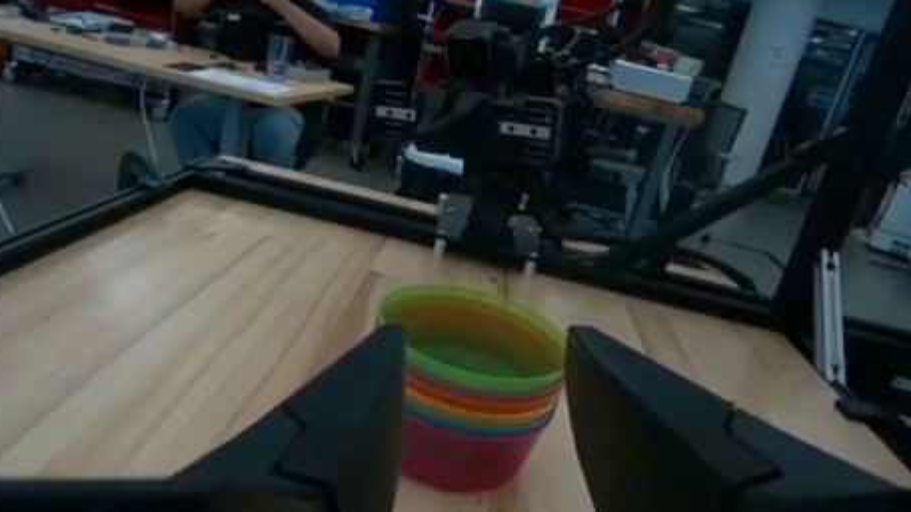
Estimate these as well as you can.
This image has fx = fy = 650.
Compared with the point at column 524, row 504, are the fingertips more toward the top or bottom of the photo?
top
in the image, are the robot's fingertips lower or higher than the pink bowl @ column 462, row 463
higher
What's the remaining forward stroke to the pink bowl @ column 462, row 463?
20.1 cm
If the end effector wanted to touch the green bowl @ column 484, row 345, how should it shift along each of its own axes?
right: 2.0 cm, then down: 15.2 cm, then forward: 28.9 cm
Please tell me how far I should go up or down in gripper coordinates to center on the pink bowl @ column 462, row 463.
down: 17.9 cm
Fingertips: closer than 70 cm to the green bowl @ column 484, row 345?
yes
